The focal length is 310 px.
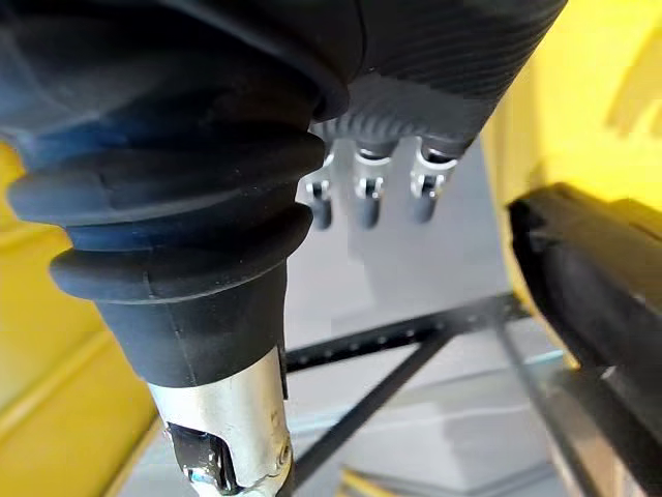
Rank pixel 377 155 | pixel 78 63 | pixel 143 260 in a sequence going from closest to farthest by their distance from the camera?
pixel 78 63 → pixel 143 260 → pixel 377 155

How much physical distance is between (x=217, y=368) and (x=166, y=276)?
0.031 meters

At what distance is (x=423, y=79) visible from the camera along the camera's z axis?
0.258 feet

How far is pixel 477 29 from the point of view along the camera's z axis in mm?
62

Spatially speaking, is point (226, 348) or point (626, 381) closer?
point (226, 348)

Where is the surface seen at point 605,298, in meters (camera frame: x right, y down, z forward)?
(0.141, 0.019, 0.157)

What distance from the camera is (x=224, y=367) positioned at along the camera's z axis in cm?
8.0

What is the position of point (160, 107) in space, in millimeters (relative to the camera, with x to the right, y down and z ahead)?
(-23, -22, 45)

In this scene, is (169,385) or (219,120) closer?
(219,120)

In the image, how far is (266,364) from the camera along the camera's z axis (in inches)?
3.45

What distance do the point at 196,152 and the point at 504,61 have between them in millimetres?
69

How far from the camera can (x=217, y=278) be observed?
2.47 inches

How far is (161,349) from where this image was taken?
73mm

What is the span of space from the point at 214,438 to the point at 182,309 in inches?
1.70

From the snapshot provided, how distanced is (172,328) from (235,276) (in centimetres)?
2.0

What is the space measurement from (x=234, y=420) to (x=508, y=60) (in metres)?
0.112

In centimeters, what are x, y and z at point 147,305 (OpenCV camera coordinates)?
(-3.7, 0.9, 6.6)

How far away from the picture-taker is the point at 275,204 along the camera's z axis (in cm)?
7.0

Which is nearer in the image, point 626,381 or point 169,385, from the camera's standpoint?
point 169,385

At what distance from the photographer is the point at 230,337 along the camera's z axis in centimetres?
7.6

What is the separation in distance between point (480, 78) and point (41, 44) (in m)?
0.084

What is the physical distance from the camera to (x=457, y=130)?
10.0cm

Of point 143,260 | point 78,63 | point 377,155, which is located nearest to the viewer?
point 78,63
